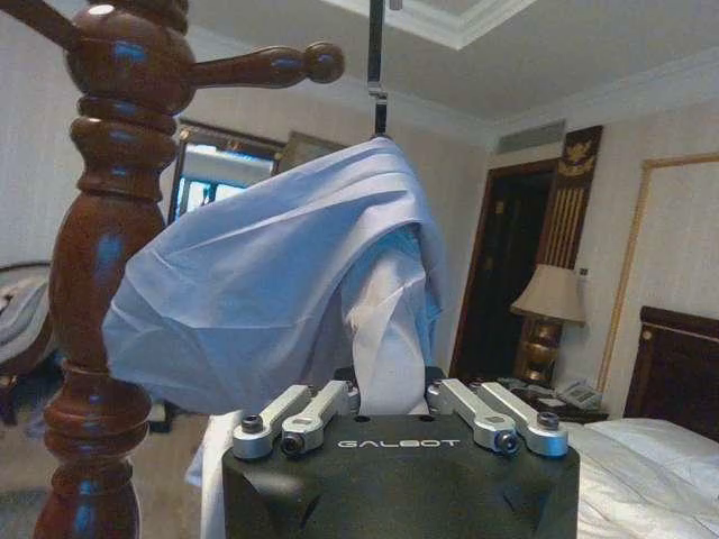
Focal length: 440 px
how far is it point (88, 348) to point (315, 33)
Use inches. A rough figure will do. about 113 in
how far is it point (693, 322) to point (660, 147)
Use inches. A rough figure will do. about 39 in
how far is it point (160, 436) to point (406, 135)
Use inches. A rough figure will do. about 110 in
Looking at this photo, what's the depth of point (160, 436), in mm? about 2375 mm
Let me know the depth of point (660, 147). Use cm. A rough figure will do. about 243 cm
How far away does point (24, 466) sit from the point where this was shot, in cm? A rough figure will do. about 199 cm
